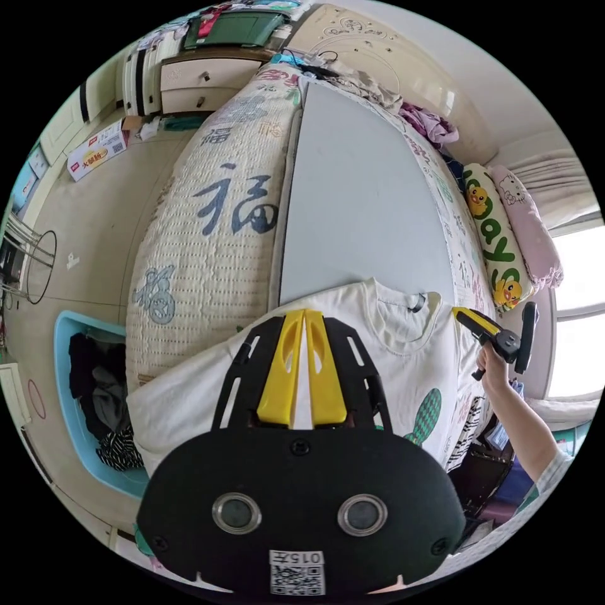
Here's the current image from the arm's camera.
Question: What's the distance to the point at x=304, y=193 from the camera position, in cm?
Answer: I'd say 19.5 centimeters.

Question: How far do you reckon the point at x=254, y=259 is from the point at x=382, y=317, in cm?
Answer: approx 17.1 centimeters

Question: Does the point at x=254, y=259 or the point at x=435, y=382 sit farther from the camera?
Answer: It would be the point at x=435, y=382.

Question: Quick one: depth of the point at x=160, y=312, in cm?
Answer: I'd estimate 14.3 centimeters.

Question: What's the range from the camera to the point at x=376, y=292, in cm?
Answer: Approximately 21.4 centimeters.

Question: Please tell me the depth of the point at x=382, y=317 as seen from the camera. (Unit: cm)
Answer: The camera is 21.7 centimeters from the point at x=382, y=317.

